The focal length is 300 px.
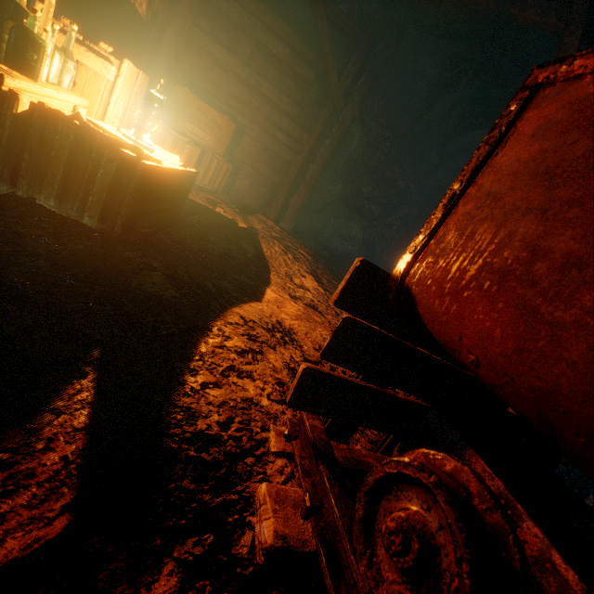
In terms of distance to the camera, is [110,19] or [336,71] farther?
[336,71]

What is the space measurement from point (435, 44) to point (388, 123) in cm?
164

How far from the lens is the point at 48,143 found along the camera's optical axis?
183 cm

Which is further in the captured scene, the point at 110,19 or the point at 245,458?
the point at 110,19

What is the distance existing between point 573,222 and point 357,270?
556mm

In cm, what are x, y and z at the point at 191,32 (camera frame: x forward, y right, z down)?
(536, -190, -479)

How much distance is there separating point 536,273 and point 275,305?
7.50 ft

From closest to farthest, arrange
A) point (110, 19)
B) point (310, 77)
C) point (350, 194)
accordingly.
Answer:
point (110, 19) < point (310, 77) < point (350, 194)

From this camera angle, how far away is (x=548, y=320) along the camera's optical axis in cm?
54

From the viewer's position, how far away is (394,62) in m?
6.52

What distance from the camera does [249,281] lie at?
3027 mm

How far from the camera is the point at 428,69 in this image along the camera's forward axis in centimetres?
625

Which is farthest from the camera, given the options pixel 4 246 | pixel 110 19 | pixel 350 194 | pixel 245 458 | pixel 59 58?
pixel 350 194

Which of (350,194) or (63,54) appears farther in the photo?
(350,194)

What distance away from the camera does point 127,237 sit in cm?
211

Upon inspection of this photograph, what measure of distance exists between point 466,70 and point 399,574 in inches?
303

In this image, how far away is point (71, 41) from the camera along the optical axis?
2004mm

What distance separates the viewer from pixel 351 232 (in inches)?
340

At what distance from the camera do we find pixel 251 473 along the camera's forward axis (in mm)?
1028

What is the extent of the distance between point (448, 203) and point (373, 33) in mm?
7001

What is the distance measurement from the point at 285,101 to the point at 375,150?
2532mm

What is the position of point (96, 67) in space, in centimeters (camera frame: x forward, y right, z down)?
(229, -154, -177)

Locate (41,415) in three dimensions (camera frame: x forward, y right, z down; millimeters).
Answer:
(849, -731, 338)
